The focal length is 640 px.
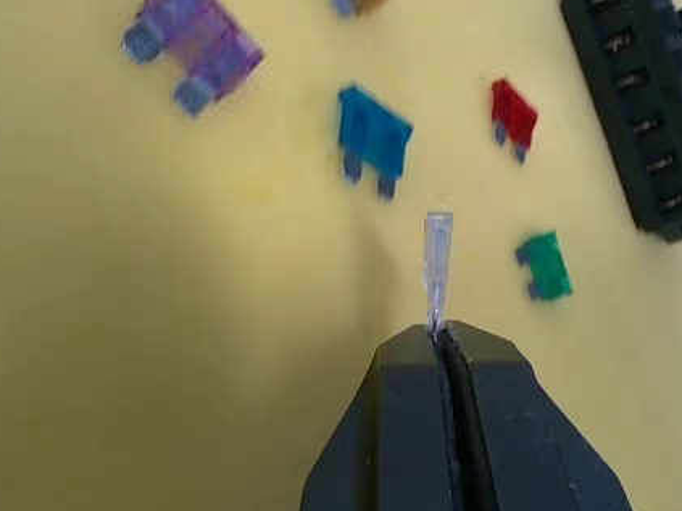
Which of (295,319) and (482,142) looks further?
(482,142)

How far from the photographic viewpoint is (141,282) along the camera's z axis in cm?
9.0

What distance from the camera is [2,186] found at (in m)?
0.081

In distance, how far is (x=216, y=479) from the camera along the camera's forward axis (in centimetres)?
8.7

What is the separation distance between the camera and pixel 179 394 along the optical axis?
0.290ft

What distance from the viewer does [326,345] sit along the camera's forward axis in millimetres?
109

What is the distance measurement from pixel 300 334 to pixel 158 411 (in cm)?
2.8

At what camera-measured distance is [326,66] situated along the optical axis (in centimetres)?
13.1

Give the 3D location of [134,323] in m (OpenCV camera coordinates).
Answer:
(-0.028, 0.009, 0.088)

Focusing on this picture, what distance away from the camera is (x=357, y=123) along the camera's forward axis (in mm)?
129

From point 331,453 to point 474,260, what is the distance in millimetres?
90

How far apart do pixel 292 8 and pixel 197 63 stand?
0.032 m

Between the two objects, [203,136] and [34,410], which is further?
[203,136]

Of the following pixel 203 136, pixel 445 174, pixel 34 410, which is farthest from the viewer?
pixel 445 174

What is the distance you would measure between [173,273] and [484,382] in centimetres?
4.8

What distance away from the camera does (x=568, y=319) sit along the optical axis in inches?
6.87

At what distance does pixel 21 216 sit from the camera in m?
0.082

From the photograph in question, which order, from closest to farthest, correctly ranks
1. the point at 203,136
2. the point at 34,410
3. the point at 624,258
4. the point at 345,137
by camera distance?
the point at 34,410 → the point at 203,136 → the point at 345,137 → the point at 624,258

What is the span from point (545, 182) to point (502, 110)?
0.027 meters

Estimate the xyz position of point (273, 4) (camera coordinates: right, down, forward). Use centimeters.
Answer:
(-1.3, -4.8, 12.5)

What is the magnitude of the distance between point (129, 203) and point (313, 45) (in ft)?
0.186

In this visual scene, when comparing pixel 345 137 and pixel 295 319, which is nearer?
pixel 295 319

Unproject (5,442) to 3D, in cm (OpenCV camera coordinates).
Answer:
(-3.9, 2.2, 7.4)
